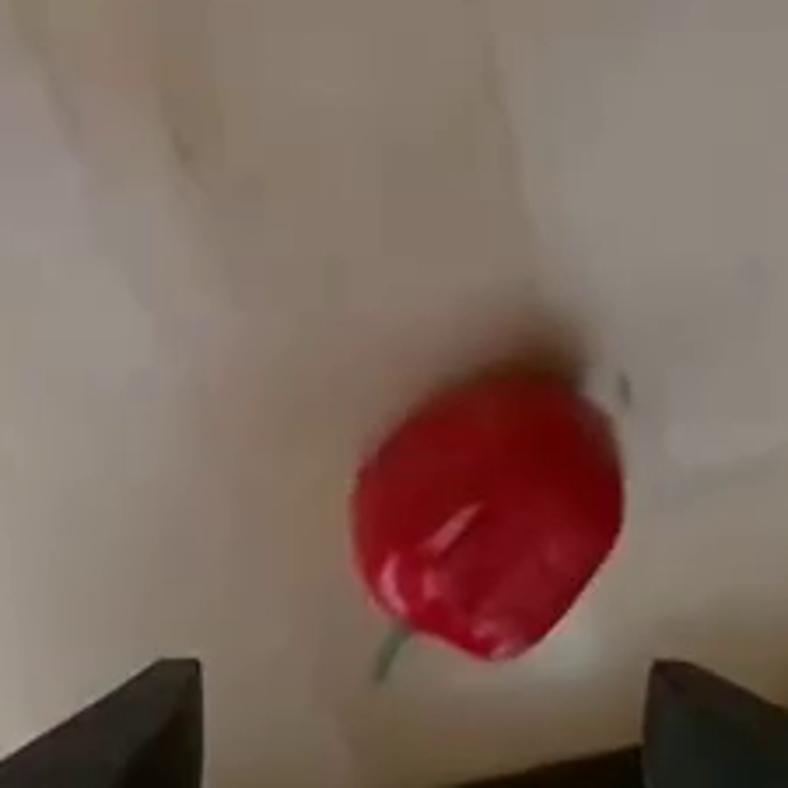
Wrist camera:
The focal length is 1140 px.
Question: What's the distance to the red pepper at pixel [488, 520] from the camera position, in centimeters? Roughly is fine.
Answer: 14

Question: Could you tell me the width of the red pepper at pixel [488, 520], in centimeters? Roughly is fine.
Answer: 3

